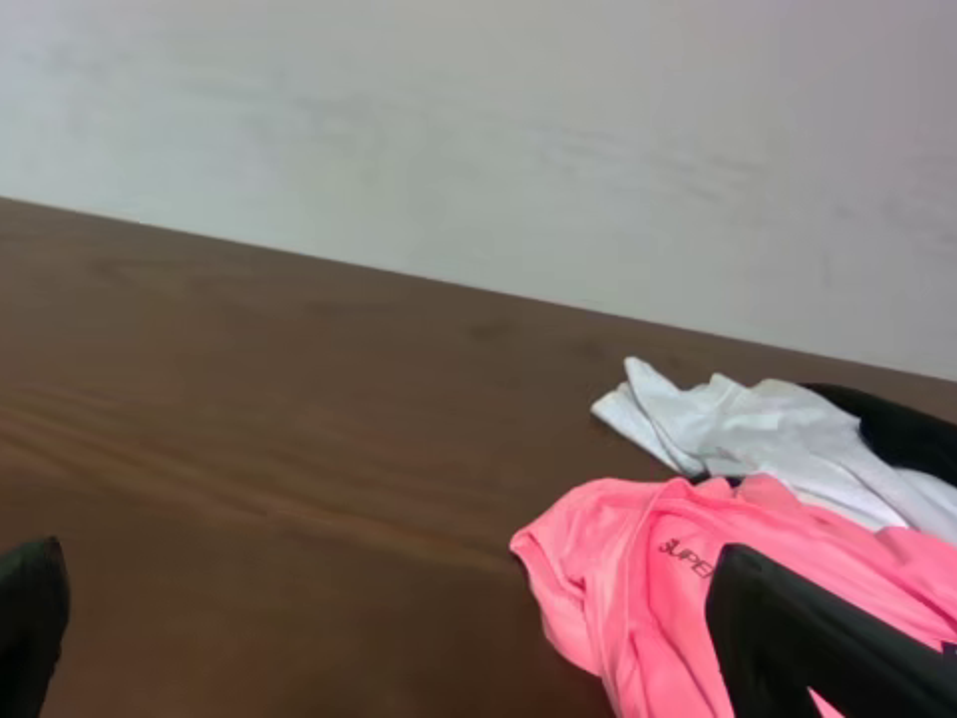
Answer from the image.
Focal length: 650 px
Does a rightward nudge carry the white cloth at (724, 429) away from the centre or toward the centre of the image?
=> away from the centre
Cutting the print down the middle and keeping only the right piece, would you still have most of the white cloth at (724, 429)?
=> yes
